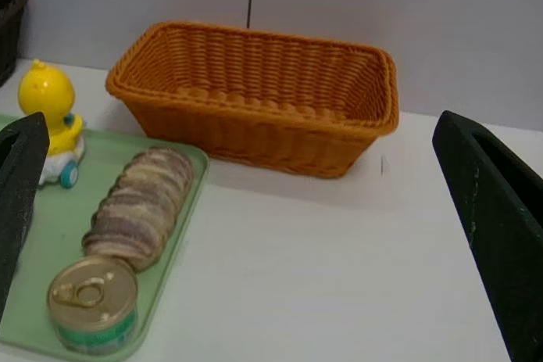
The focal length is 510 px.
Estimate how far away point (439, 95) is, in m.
0.634
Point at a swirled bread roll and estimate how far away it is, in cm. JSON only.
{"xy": [133, 218], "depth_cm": 42.1}
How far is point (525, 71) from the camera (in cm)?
59.0
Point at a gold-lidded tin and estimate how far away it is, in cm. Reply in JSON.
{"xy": [92, 292], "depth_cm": 36.4}
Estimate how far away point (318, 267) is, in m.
0.440
